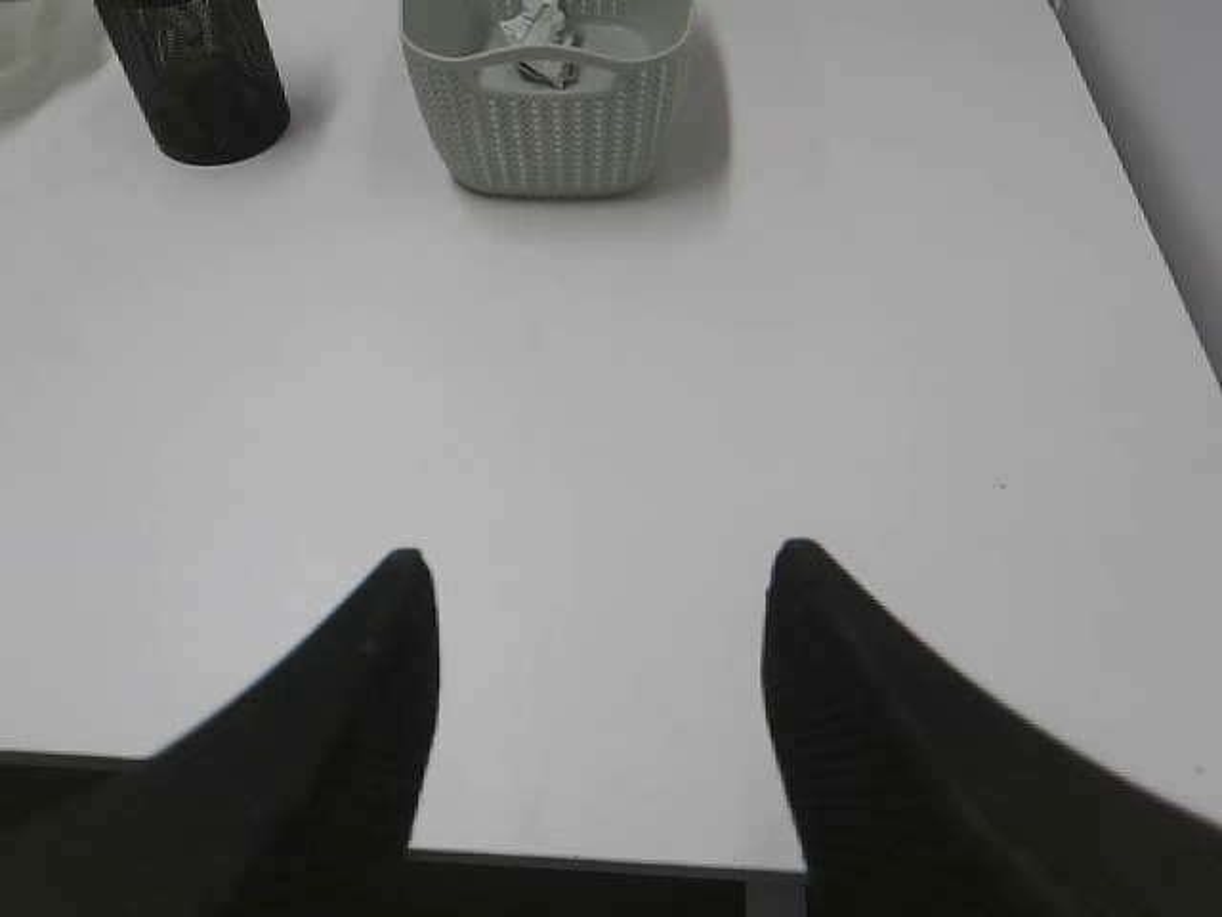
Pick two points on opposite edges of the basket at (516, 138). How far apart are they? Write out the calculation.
Physical size: about 13.0 cm
Edge pixels: (419, 99), (678, 99)
Size in the image = 678 - 419 = 259 px
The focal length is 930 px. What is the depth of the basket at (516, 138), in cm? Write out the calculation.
Distance from the camera = focal length * physical size / size in the image = 930 * 13.0 / 259 = 46.7 cm
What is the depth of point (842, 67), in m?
0.584
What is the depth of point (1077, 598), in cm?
37.0
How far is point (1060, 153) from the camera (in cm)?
53.4
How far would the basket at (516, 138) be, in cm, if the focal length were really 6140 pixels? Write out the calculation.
Distance from the camera = focal length * physical size / size in the image = 6140 * 13.0 / 259 = 308.2 cm
